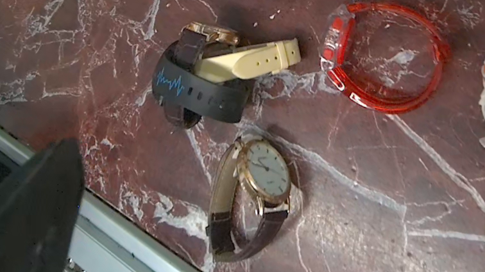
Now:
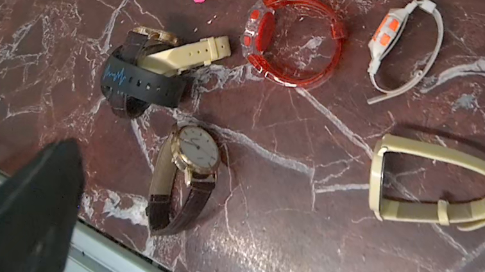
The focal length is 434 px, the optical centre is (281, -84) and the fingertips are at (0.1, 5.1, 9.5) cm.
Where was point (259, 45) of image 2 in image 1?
[340, 58]
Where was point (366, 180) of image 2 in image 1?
[476, 233]
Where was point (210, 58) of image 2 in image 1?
[280, 67]
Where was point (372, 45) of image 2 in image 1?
out of view
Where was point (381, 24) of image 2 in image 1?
out of view
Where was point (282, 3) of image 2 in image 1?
[368, 9]
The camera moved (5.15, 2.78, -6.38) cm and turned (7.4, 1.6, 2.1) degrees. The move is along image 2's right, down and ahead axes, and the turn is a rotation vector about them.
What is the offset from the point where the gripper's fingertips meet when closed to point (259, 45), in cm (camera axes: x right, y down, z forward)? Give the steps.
Same point in image 1: (340, 58)
Lens distortion: small
Corrected for the turn = (340, 58) rotated by (-7.4, -1.6, -2.1) degrees = (337, 120)
Parallax in x = 337 - 259 = 78 px
Pixels from centre = 337 - 281 = 56 px
Depth = (focal length · move right - pixels from centre · move ahead) / parallax = (434 · 5.15 - 56 · (-6.38)) / 78 = (2235.1 - (-357.28)) / 78 = 2592.38 / 78 = 33.2 cm
Right of the camera ≈ -1.7 cm
Down from the camera ≈ 9.3 cm
From the fingertips = (right, down, depth) - fingertips = (-1.7, 9.3, 33.2) - (0.1, 5.1, 9.5) = (-1.8, 4.2, 23.7) cm
Would closing now pinch that exact spot? no
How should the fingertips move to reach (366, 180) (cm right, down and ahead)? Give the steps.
Same point in image 1: (476, 233)
Lens distortion: small
Corrected for the turn = (476, 233) rotated by (-7.4, -1.6, -2.1) degrees = (496, 315)
Parallax in y = 315 - 180 = 135 px
Pixels from centre = 315 - (-84) = 399 px
Depth = (focal length · move down - pixels from centre · move ahead) / parallax = (434 · 2.78 - 399 · (-6.38)) / 135 = (1206.52 - (-2545.62)) / 135 = 3752.14 / 135 = 27.8 cm
Right of the camera ≈ 5.5 cm
Down from the camera ≈ 15.8 cm
From the fingertips = (right, down, depth) - fingertips = (5.5, 15.8, 27.8) - (0.1, 5.1, 9.5) = (5.4, 10.7, 18.3) cm
Would closing now pinch that exact spot? no
